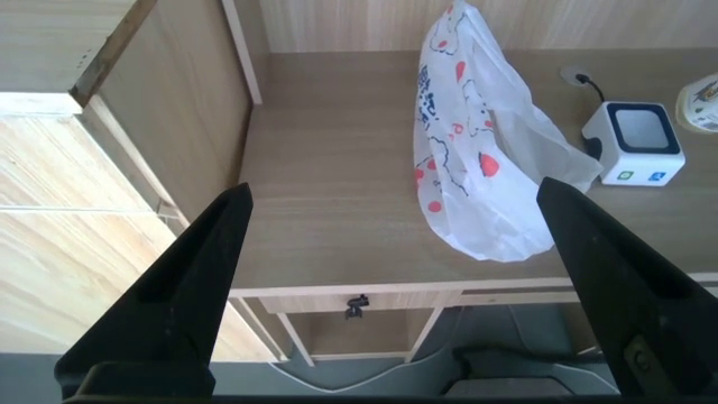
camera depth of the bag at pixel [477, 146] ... 16.2 inches.
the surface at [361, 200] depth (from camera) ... 20.5 inches.
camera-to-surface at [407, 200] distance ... 20.5 inches.
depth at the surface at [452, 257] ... 18.6 inches.
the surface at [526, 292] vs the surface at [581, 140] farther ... The surface at [581, 140].
